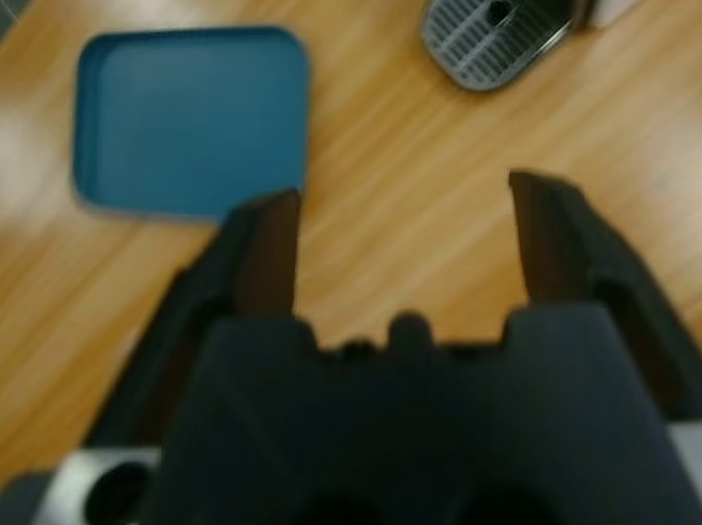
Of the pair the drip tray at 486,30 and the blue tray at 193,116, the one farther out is the blue tray.
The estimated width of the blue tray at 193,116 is 0.163 m.
